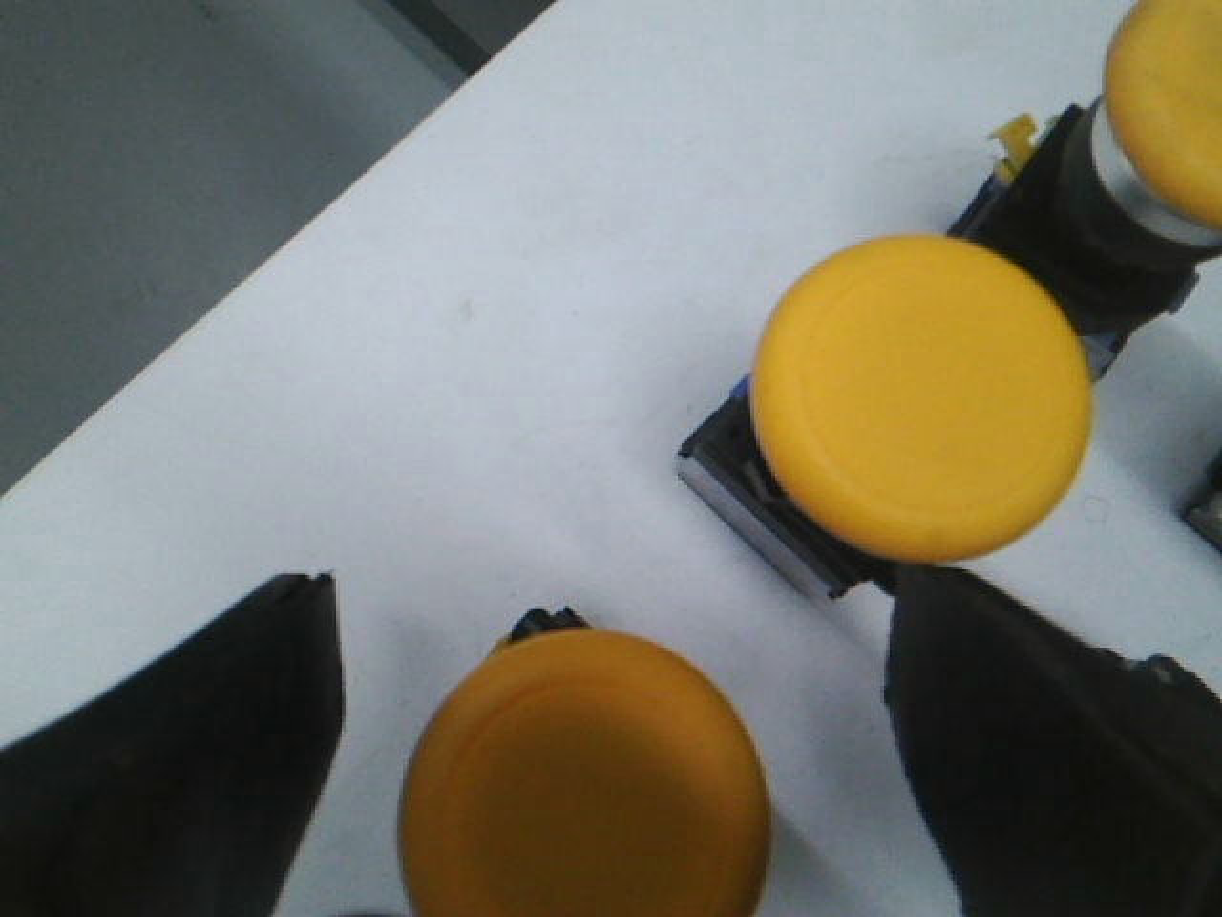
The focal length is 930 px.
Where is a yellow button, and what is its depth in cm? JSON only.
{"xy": [587, 780], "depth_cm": 9.6}
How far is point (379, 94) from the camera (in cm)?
103.3
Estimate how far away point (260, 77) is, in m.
1.036
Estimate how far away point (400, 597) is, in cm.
17.4
